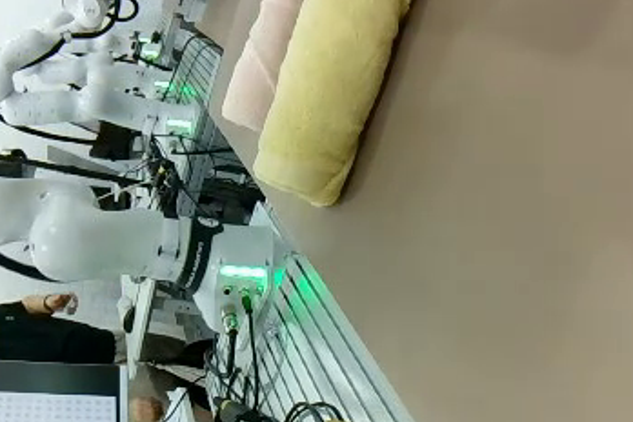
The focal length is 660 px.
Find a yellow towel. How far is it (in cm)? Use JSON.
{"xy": [339, 70], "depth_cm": 48.8}
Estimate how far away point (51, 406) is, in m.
1.314
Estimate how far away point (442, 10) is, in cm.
45.0
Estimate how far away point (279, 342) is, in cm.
100.8
